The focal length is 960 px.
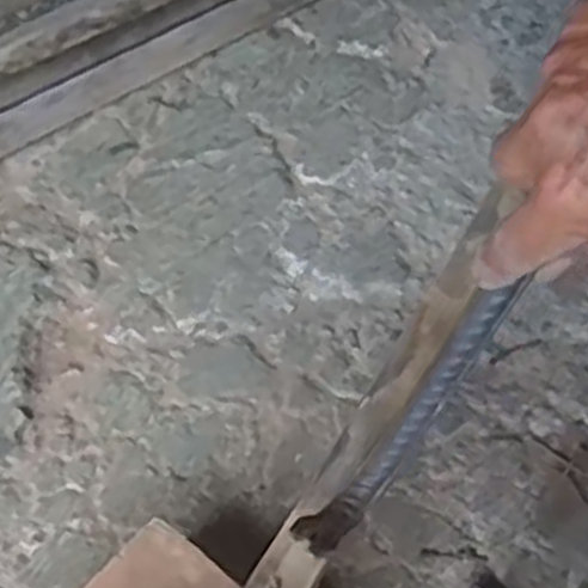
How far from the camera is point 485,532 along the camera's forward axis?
59.8 cm

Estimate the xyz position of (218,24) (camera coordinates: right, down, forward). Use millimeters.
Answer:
(-64, -234, 841)

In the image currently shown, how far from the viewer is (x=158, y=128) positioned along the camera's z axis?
79.9 centimetres

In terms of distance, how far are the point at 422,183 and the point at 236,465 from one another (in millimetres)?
273

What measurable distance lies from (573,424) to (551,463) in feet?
0.110

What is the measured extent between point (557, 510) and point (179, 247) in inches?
13.20

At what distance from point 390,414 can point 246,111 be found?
353 mm

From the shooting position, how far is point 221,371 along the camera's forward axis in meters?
0.675

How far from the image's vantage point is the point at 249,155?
0.781 meters

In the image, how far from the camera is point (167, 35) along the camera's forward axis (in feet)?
2.747

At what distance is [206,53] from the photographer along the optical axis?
834mm

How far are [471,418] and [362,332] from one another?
0.330ft

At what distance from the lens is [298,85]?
32.20 inches

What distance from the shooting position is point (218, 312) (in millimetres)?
701

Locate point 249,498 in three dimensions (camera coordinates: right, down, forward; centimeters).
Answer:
(-2.8, 13.2, 61.9)

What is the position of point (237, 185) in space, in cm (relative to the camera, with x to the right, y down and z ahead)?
(-4.4, -8.5, 76.5)

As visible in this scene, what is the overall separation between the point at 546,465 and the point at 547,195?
1.106 feet

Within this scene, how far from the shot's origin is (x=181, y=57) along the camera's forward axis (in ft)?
2.722
